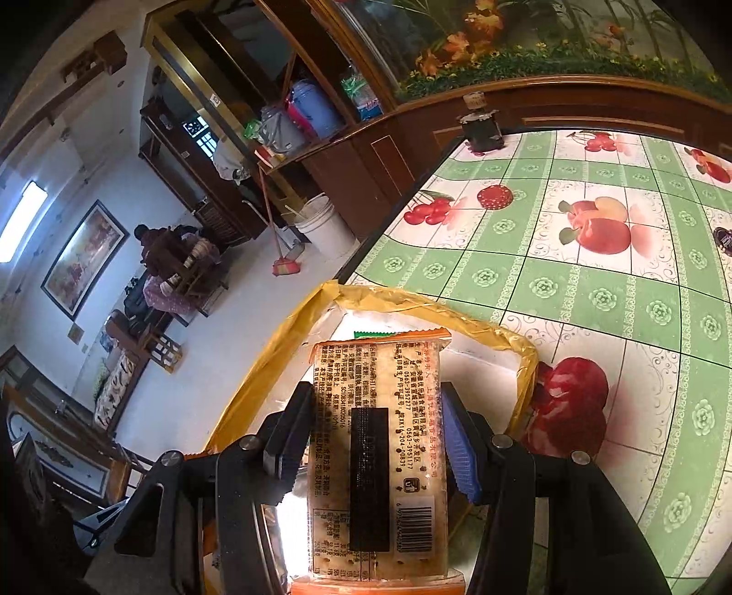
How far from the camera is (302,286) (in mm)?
1916

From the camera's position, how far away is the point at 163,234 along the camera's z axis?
216.6 centimetres

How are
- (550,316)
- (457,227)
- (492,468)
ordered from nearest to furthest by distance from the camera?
(492,468), (550,316), (457,227)

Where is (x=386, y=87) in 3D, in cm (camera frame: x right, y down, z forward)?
(5.8, -101.2, 94.7)

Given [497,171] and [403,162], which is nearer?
[497,171]

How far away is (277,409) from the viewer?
233 millimetres

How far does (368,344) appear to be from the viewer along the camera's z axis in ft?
0.40

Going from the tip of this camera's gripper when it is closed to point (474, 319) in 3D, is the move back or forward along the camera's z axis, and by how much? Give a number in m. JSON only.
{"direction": "forward", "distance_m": 0.031}

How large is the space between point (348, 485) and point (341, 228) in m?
1.81

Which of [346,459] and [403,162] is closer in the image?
[346,459]

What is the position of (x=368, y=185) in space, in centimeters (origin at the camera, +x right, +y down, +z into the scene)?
(-2.3, -65.4, 131.0)

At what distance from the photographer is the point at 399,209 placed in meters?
0.34

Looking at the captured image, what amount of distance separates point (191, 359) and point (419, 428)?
9.339 ft

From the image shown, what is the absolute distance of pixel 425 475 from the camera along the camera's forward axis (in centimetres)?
8.9

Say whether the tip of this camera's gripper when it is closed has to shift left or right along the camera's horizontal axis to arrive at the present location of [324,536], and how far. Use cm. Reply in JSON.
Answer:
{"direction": "left", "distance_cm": 1.9}

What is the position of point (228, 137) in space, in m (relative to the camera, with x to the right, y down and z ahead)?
(-1.072, -1.315, 1.582)

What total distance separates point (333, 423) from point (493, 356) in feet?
0.35

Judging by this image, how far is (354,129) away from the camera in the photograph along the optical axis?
112.4 centimetres

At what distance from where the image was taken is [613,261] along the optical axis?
15.9 centimetres

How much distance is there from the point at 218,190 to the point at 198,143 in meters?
0.73

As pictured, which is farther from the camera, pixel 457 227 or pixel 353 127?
pixel 353 127

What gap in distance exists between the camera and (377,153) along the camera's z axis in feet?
3.84

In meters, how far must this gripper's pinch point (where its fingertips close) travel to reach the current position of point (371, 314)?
0.10

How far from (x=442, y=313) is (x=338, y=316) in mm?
106

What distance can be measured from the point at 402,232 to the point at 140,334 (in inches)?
171.23

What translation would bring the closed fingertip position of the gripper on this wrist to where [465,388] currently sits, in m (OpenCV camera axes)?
(0.058, 0.010, 0.040)

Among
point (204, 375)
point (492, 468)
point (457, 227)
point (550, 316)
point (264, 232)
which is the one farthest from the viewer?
point (264, 232)
